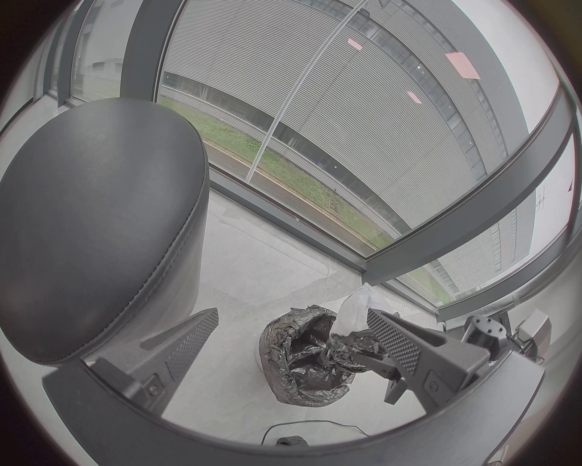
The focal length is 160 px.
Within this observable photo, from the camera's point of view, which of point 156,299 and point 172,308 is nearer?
point 156,299

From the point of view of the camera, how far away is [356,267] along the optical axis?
836mm

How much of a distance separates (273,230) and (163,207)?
60.6 centimetres

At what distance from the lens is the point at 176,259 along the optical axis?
0.309 ft

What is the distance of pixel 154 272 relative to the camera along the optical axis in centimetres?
7.5

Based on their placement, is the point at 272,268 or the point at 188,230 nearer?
the point at 188,230

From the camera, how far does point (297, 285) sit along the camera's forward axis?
62.1cm

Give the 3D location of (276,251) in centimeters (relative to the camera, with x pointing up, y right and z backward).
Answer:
(-7.2, -6.0, -64.7)

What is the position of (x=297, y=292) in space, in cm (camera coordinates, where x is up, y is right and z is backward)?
(-23.0, 2.7, -60.6)

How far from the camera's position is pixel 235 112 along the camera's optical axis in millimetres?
459

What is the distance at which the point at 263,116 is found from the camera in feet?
1.523

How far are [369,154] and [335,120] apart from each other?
0.176 meters

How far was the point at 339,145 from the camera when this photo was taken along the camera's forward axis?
0.507 metres

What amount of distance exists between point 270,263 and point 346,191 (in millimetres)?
428

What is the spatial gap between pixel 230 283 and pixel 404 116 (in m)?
0.811

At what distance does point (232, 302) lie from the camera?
46.3cm

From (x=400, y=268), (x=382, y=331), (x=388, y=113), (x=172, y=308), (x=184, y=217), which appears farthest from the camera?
(x=400, y=268)

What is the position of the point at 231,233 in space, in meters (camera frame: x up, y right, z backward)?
(0.004, -0.229, -0.577)

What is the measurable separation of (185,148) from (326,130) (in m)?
0.503

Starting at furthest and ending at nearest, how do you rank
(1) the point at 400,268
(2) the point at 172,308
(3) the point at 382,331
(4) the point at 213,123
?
(1) the point at 400,268, (4) the point at 213,123, (2) the point at 172,308, (3) the point at 382,331

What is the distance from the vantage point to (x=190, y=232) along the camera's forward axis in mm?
108

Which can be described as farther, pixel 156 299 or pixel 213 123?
pixel 213 123

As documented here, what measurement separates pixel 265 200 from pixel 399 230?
680mm
